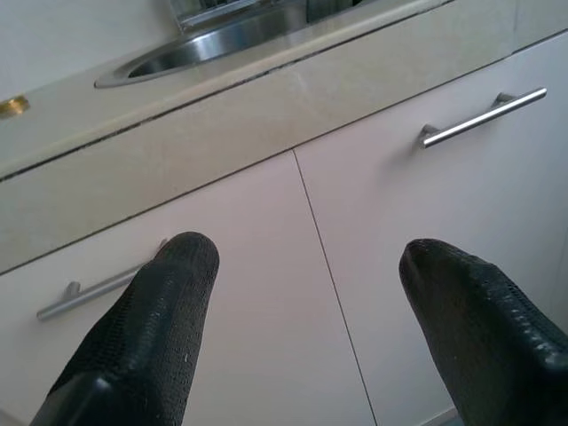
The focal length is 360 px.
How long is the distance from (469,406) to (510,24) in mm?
401

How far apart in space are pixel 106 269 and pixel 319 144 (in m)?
0.243

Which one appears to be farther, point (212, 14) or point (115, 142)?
point (212, 14)

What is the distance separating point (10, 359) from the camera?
37.1 centimetres

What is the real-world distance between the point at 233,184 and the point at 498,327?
0.304m

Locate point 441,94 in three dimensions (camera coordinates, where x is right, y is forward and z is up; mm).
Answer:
(159, 369, 123)

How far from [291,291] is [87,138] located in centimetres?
28.2

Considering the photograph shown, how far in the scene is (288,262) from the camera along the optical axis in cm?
42.5

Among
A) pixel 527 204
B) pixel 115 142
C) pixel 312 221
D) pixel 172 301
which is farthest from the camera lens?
pixel 527 204

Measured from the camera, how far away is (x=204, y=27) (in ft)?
2.277

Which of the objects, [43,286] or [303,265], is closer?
[43,286]

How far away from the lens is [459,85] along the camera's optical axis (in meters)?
0.371

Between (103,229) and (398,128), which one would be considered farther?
(398,128)

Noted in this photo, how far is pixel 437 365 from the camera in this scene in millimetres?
85

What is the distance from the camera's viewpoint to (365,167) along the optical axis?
1.273 feet

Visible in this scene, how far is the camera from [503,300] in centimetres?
6.5

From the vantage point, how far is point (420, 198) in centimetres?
43.5

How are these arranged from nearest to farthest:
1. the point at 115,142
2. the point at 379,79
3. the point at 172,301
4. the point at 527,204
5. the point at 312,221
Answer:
the point at 172,301
the point at 115,142
the point at 379,79
the point at 312,221
the point at 527,204

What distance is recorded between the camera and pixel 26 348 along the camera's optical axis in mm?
370

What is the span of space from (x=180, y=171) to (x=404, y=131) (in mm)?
231

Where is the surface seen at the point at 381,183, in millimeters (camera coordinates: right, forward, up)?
(106, 406, 34)

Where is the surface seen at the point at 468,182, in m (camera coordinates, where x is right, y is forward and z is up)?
(0.225, 0.444, 0.039)
